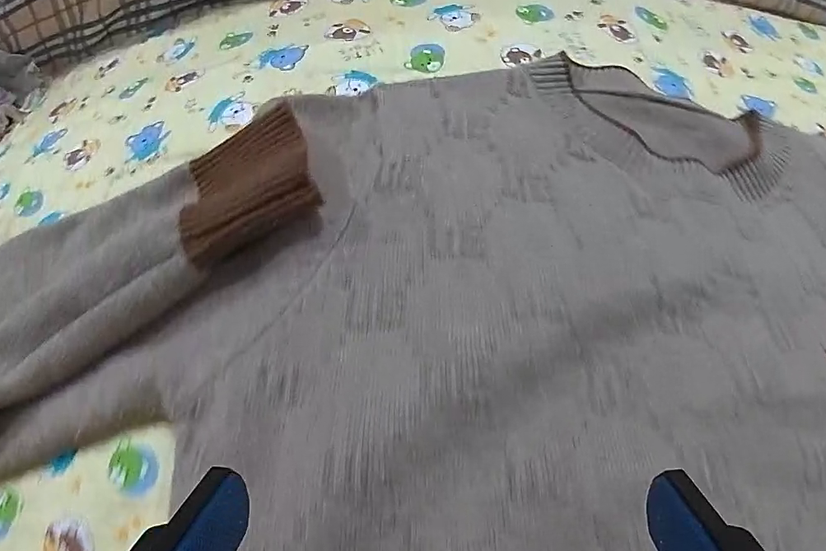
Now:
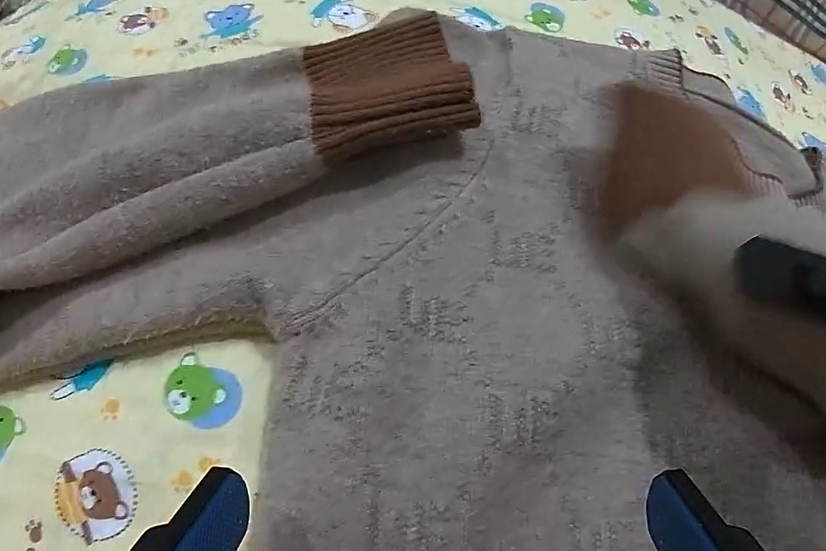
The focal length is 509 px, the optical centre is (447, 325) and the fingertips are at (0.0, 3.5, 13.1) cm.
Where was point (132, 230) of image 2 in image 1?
[69, 351]
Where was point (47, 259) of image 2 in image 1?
[17, 381]
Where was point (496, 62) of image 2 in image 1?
[366, 123]
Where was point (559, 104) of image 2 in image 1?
[423, 150]
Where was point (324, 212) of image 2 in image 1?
[212, 307]
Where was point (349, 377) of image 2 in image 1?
[222, 447]
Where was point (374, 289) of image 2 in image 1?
[241, 370]
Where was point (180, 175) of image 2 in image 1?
[95, 301]
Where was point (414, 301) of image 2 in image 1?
[272, 376]
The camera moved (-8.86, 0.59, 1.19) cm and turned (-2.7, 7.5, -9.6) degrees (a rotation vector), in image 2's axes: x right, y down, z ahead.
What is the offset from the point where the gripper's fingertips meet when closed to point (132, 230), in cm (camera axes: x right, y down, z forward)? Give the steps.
In image 1: (69, 351)
Lens distortion: too large to triangulate
Estimated depth ≈ 15.8 cm
Right of the camera ≈ -11.5 cm
Down from the camera ≈ -3.5 cm
Offset = (right, down, depth) - fingertips = (-11.5, -3.5, 15.8) - (0.0, 3.5, 13.1) = (-11.5, -7.0, 2.7) cm
Between the fingers? no
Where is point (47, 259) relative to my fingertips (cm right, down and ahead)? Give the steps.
In image 1: (17, 381)
Lens distortion: too large to triangulate
Estimated depth ≈ 14.1 cm
Right of the camera ≈ -14.5 cm
Down from the camera ≈ -2.4 cm
Offset = (right, down, depth) - fingertips = (-14.5, -2.4, 14.1) - (0.0, 3.5, 13.1) = (-14.5, -5.9, 1.0) cm
Between the fingers? no
